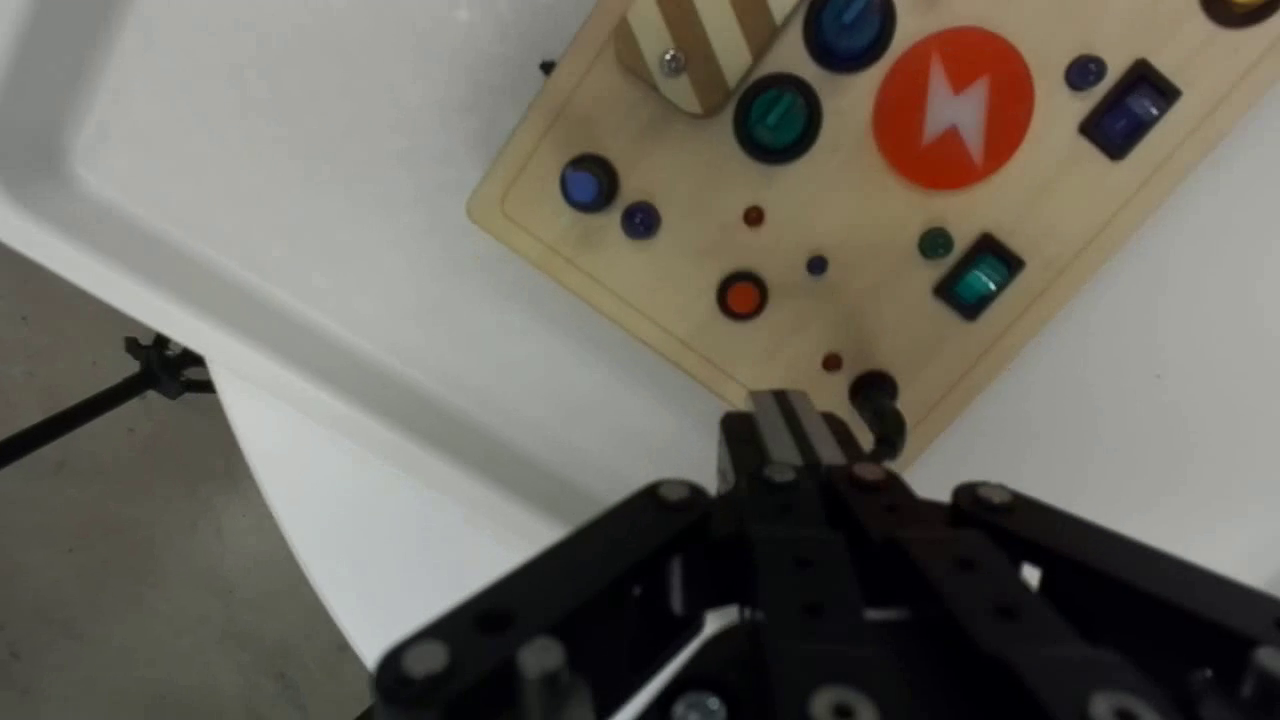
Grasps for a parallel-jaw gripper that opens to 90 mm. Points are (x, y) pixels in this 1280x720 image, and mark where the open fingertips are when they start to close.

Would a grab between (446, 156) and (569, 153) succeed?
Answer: No

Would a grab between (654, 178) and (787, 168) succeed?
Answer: No

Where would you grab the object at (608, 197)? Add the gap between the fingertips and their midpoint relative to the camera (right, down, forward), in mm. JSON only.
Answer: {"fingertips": [[532, 182], [654, 184]], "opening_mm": 32, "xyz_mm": [-13, -47, 192]}

